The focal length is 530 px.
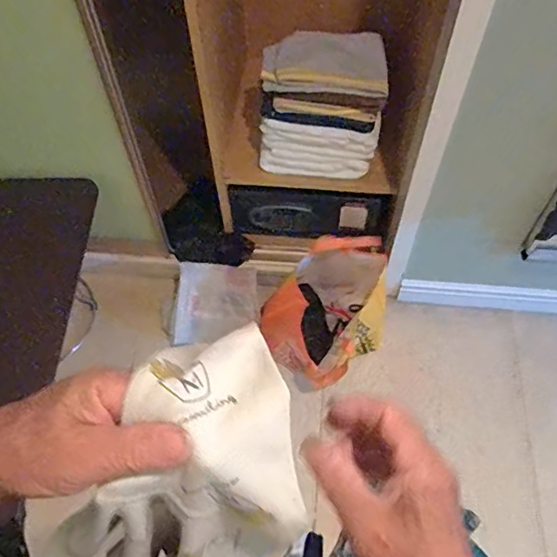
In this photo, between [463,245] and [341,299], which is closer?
[463,245]

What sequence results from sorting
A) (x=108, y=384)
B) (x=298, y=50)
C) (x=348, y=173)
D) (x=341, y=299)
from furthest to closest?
(x=341, y=299)
(x=348, y=173)
(x=298, y=50)
(x=108, y=384)

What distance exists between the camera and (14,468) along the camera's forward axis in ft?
0.955

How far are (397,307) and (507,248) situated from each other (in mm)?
356

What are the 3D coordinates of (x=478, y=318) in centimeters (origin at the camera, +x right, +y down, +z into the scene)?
(58.1, 11.7, 155.1)

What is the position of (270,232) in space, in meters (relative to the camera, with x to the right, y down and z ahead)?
(-0.024, -0.134, 1.540)

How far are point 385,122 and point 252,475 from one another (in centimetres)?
112.8

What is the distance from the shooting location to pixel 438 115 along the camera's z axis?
1.029 meters

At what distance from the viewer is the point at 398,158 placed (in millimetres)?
1342

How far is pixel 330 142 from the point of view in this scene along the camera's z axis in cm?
132.7

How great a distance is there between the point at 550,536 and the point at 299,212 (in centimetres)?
99.6

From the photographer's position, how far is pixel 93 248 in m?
1.509

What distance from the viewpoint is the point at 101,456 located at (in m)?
0.296

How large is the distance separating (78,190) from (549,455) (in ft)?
4.220

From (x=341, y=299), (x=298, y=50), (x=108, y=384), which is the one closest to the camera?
(x=108, y=384)

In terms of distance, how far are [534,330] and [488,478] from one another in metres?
0.444

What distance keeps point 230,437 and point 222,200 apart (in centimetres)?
124.5

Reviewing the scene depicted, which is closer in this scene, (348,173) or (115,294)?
(348,173)

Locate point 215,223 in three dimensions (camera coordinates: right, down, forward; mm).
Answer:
(-182, -160, 1548)

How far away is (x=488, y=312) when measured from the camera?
61.35 inches

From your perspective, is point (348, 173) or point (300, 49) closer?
point (300, 49)

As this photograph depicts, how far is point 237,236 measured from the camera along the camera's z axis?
1557 millimetres

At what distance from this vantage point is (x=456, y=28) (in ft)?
2.910
